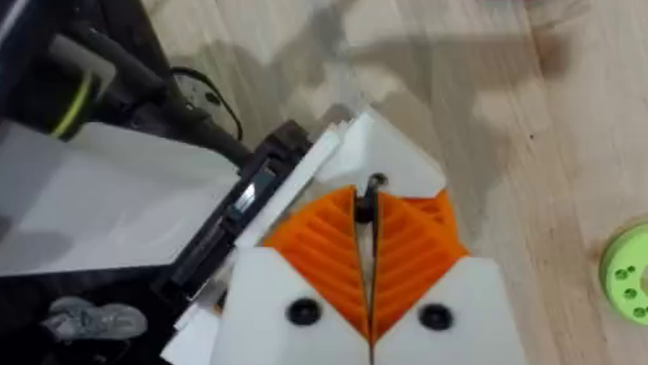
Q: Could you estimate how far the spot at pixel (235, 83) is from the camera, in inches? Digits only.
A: 16.1
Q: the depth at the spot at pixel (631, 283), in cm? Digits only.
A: 36.9
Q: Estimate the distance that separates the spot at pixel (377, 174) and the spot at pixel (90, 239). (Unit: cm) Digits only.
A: 11.9
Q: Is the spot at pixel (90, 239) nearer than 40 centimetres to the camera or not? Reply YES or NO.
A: YES.
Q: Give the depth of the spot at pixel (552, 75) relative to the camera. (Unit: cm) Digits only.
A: 36.4
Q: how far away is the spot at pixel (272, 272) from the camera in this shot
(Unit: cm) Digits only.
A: 15.9
